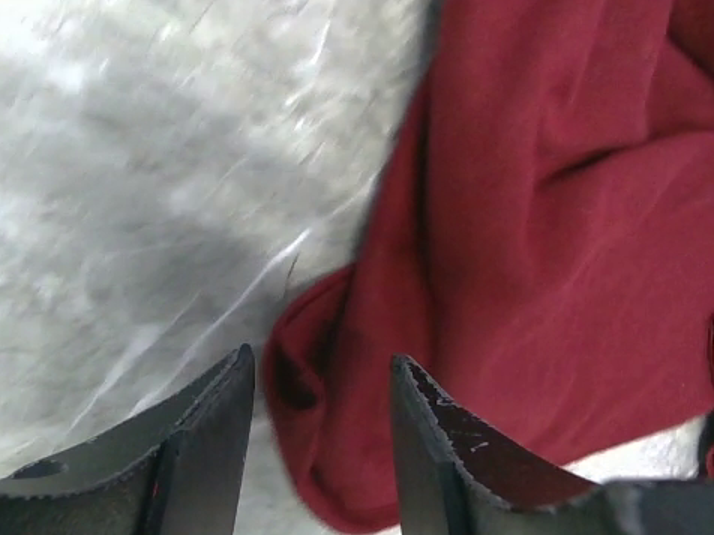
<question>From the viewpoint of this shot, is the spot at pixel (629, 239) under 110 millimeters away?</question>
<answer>Nope</answer>
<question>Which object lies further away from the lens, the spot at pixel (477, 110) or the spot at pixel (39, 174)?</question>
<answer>spot at pixel (477, 110)</answer>
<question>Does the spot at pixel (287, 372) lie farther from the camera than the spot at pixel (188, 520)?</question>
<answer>Yep</answer>
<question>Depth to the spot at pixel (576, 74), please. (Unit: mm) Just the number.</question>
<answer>176</answer>
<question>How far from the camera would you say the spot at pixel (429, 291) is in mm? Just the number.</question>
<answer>188</answer>
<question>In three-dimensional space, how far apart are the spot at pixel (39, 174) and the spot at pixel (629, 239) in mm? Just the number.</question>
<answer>216</answer>
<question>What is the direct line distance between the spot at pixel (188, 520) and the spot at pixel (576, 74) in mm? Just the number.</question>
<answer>159</answer>
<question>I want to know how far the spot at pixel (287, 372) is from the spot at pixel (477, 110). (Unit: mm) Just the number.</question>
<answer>93</answer>
